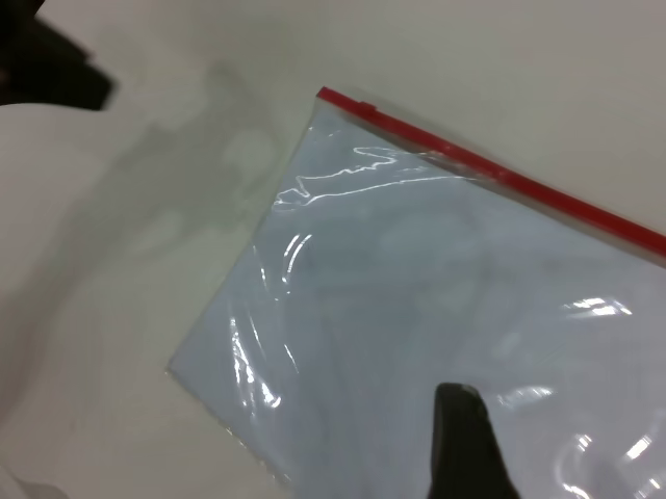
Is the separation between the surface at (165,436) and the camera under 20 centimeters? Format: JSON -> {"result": false}
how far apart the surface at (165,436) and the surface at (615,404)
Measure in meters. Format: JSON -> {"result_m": 0.266}
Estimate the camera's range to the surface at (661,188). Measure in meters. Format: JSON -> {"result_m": 0.330}
